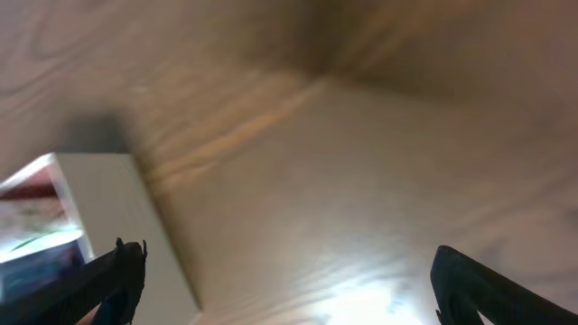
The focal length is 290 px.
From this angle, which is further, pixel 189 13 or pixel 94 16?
pixel 94 16

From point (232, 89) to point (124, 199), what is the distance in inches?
6.02

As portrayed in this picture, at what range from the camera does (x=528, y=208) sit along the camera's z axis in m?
0.230

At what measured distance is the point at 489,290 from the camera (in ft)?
0.226

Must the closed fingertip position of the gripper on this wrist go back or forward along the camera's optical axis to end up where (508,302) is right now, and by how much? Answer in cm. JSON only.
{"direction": "back", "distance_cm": 3.1}

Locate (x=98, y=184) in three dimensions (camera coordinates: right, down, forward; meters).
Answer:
(-0.173, 0.022, 0.269)

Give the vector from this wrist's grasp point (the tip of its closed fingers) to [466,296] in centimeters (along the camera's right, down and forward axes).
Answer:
(4.9, 0.2, -1.7)

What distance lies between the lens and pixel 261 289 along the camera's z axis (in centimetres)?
29.1

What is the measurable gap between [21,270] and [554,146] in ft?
1.559

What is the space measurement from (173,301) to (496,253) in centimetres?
29.1

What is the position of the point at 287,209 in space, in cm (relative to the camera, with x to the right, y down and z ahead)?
(0.1, 4.7, 28.2)

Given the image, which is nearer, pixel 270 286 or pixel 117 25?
pixel 270 286

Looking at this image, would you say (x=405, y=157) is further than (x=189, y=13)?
No

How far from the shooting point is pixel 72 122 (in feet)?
1.144

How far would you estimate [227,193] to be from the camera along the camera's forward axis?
298mm

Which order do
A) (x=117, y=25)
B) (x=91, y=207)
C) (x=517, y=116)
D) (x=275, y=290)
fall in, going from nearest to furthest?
1. (x=517, y=116)
2. (x=91, y=207)
3. (x=275, y=290)
4. (x=117, y=25)

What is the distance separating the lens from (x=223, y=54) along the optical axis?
29.6 centimetres

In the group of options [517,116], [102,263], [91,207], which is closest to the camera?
[102,263]

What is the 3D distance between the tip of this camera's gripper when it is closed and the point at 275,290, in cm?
21.3

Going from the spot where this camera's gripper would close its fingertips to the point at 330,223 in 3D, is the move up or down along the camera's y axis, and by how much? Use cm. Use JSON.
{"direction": "down", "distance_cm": 2.3}

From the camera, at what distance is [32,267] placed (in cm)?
28.5

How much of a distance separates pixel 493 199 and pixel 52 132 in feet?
1.564

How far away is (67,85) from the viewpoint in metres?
0.350

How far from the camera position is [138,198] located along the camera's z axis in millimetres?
306

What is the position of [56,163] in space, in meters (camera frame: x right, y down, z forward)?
(-0.191, 0.002, 0.241)

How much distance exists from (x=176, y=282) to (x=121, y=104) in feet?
0.673

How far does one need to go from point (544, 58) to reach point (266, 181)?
24.8 cm
